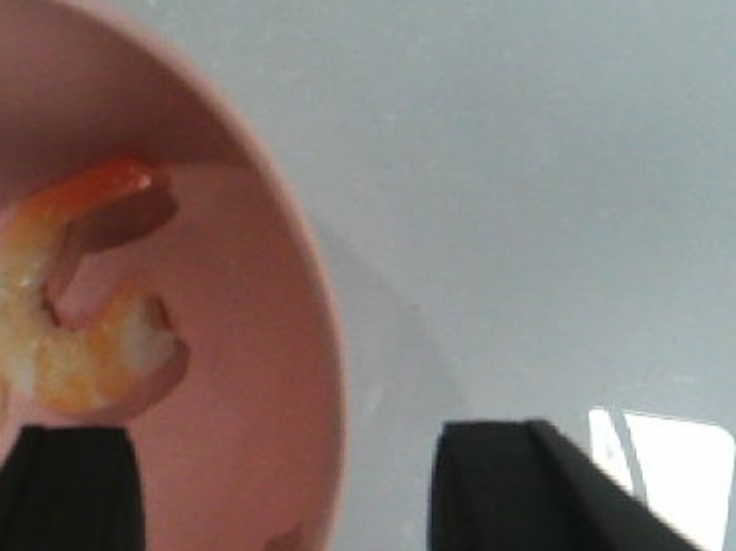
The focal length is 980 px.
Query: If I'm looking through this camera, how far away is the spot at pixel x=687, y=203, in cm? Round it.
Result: 20 cm
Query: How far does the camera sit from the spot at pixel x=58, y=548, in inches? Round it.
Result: 3 in
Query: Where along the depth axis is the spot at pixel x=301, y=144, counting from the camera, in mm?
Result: 200 mm
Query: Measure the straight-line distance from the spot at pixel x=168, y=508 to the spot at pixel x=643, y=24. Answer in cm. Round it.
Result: 13 cm
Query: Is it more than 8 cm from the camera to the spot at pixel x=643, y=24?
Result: yep
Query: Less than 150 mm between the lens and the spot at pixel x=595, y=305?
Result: nope
